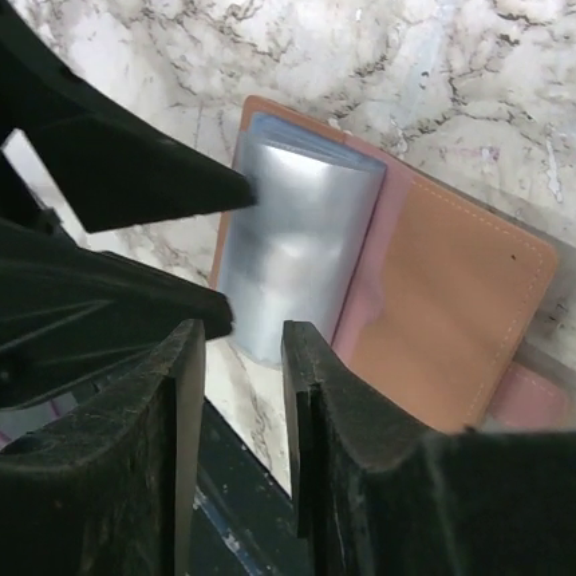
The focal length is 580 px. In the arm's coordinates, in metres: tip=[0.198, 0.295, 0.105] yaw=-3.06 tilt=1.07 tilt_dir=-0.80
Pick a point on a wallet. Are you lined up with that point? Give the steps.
Wallet: at (365, 253)
Going straight down, the gripper lands at: (426, 290)
Offset right in the image ≈ -0.031 m
Offset up in the image ≈ 0.010 m
Image right, in the arm's axes = (cos(yaw), sin(yaw)) = (cos(-3.06), sin(-3.06)) = (-0.997, -0.082)
Image up, in the arm's axes = (-sin(yaw), cos(yaw)) = (0.082, -0.997)
Move = offset right · image right + offset up · image up = -0.031 · (-0.997, -0.082) + 0.010 · (0.082, -0.997) = (0.032, -0.007) m
Goal = tip + move = (0.198, 0.295) + (0.032, -0.007) = (0.230, 0.288) m
Length of the move = √(0.032² + (-0.007)²) = 0.033 m
Lined up (within 0.02 m)? 0.033 ≥ 0.02, so no
